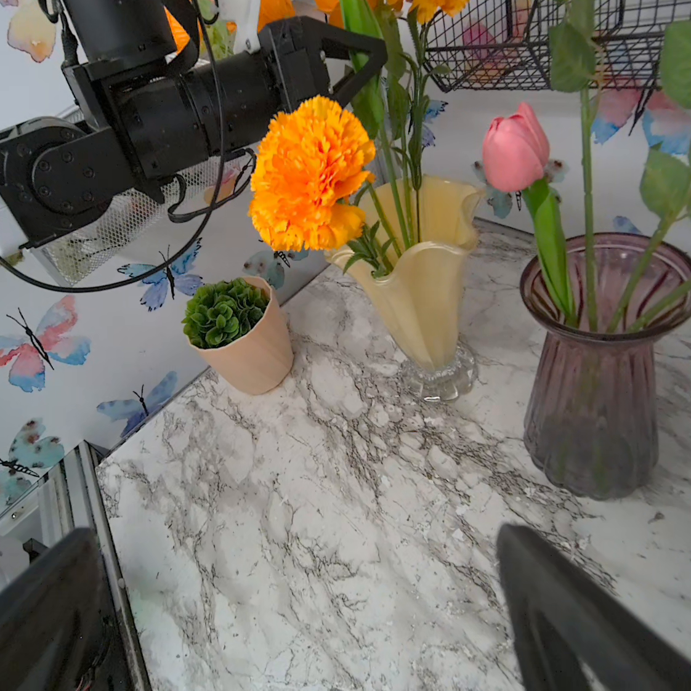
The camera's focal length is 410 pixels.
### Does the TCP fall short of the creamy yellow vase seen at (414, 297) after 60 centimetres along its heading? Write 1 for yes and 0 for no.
0

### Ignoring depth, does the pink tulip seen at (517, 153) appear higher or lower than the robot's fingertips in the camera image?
The pink tulip seen at (517, 153) is higher in the camera image.

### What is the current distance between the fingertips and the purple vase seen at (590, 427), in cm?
Close to 32.2 centimetres.

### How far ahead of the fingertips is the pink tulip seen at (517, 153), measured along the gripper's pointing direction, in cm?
About 19.3 centimetres, forward only.

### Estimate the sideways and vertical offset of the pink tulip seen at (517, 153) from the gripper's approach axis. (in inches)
The in-plane displacement from the gripper axis to the pink tulip seen at (517, 153) amounts to 5.1 inches right and 2.4 inches up.

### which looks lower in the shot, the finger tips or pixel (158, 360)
In the shot, the finger tips appear lower than pixel (158, 360).

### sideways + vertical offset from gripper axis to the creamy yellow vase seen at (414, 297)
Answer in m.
Move the gripper 0.112 metres right and 0.064 metres down.

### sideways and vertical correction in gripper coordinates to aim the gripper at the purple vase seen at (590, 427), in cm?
To line the gripper up with the purple vase seen at (590, 427) in its own frame, it should move 23.0 centimetres right and 12.4 centimetres down.

